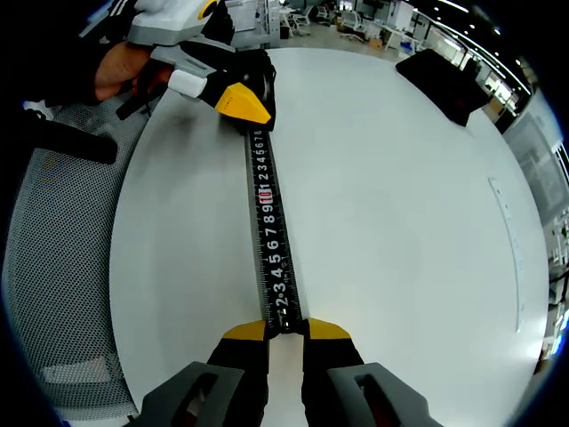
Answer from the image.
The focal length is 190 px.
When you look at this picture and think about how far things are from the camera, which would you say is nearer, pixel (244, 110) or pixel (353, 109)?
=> pixel (244, 110)
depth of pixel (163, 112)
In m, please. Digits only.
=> 0.226
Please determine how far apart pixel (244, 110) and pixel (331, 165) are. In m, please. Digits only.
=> 0.097
